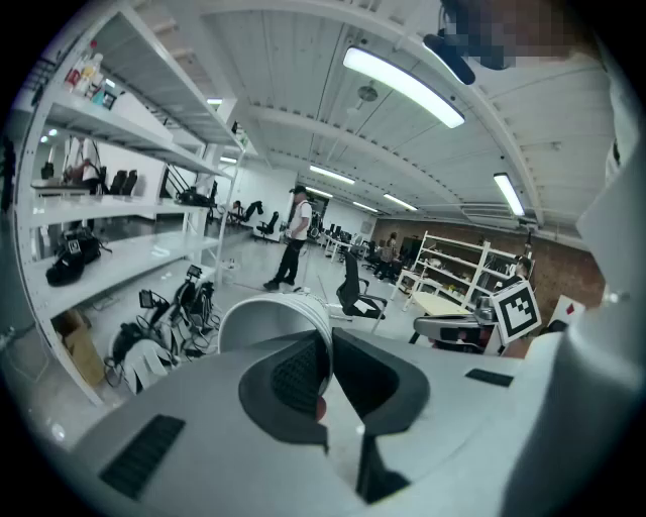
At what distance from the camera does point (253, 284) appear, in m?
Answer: 2.32 m
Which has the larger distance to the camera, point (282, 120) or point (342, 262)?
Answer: point (342, 262)
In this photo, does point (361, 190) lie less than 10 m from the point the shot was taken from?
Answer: yep
